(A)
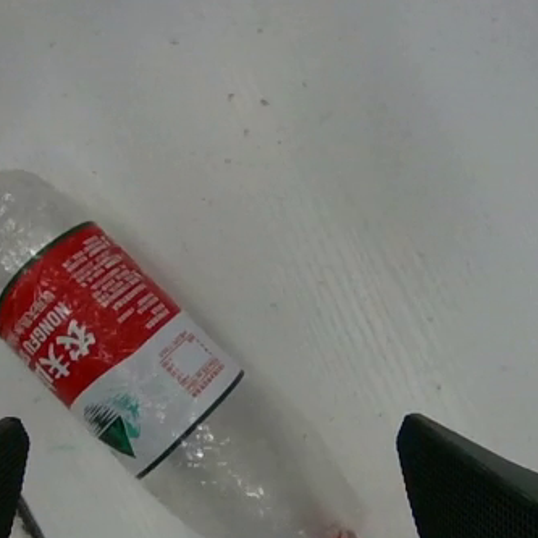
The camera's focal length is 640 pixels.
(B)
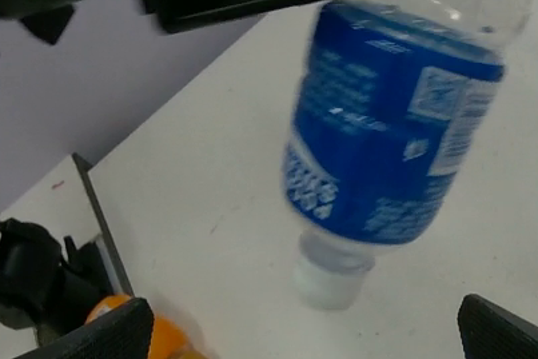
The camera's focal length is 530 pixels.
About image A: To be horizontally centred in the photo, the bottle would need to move right.
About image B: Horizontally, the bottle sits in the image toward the right.
